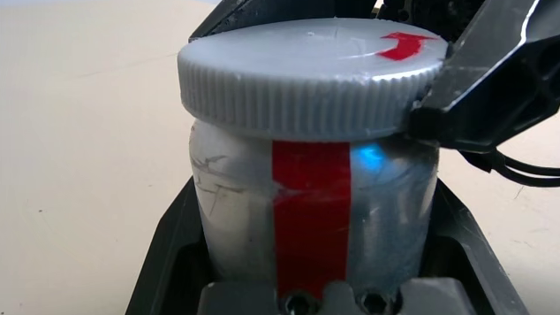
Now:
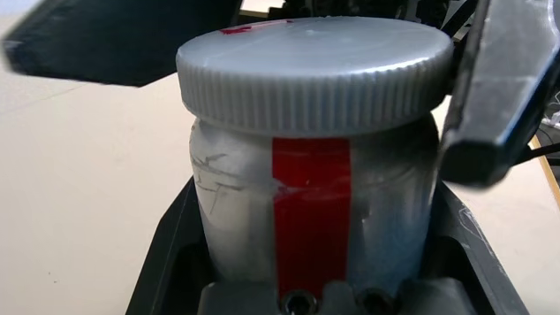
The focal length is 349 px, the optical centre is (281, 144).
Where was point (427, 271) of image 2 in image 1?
on the gripper
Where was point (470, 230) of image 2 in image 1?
on the gripper
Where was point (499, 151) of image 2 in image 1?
on the gripper
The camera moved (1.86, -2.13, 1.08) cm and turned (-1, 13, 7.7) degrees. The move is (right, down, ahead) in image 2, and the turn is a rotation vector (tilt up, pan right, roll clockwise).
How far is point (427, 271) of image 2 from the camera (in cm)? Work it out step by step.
In image 1: it moves with the camera, so can't triangulate
Depth by eye ≈ 8.3 cm
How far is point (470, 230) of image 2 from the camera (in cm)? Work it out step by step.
In image 1: it moves with the camera, so can't triangulate
Depth by eye ≈ 7.8 cm
